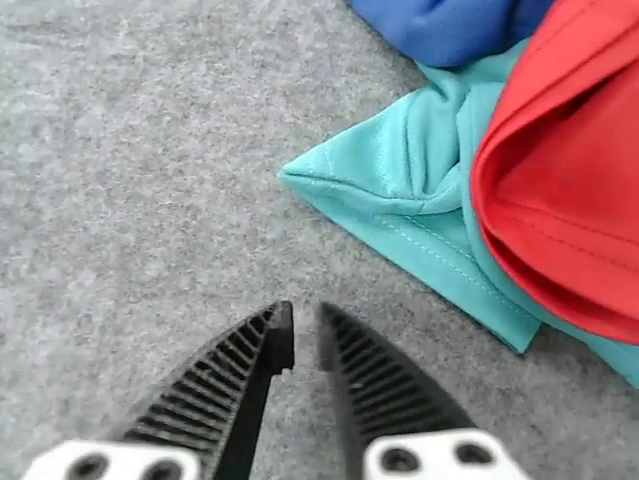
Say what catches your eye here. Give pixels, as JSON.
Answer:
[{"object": "red shirt", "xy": [569, 191]}]

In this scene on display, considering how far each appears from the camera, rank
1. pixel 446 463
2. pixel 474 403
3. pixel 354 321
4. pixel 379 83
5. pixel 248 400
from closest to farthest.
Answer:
pixel 446 463, pixel 248 400, pixel 354 321, pixel 474 403, pixel 379 83

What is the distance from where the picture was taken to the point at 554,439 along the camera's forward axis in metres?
0.138

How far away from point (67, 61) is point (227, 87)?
65 millimetres

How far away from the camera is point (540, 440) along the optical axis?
5.43 inches

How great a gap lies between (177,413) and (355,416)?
3.4 centimetres

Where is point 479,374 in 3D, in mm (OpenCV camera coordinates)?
(54, 43, 143)

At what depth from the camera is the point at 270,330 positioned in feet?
0.380

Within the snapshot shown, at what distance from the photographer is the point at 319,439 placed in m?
0.140

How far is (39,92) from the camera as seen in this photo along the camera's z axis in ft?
0.573

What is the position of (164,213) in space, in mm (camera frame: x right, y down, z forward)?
(-51, -8, 160)

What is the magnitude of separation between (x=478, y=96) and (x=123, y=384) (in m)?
0.151

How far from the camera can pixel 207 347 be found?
0.107 meters

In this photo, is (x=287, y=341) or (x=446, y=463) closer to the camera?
(x=446, y=463)

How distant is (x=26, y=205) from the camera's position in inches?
6.40

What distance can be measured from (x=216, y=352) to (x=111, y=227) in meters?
0.078

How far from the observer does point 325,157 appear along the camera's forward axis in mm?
146

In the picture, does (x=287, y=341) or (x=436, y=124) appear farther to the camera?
(x=436, y=124)
